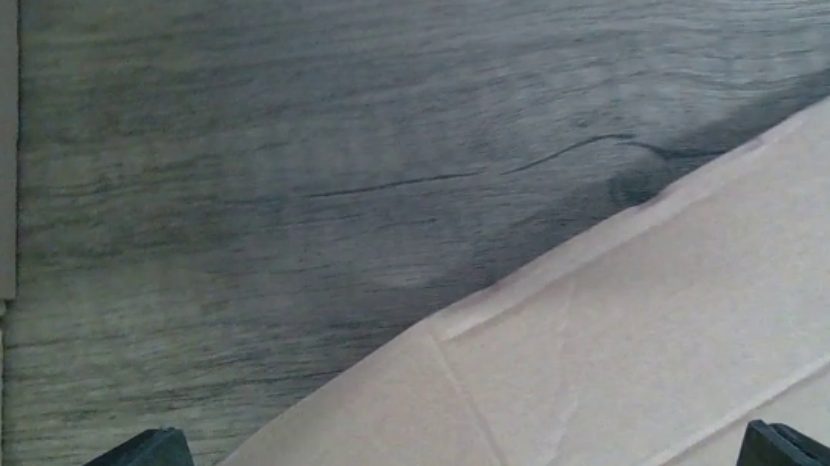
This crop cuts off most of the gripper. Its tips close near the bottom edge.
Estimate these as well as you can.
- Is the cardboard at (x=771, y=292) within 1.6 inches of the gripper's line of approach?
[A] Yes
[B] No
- [B] No
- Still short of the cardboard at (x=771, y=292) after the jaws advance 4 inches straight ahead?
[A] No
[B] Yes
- [A] No
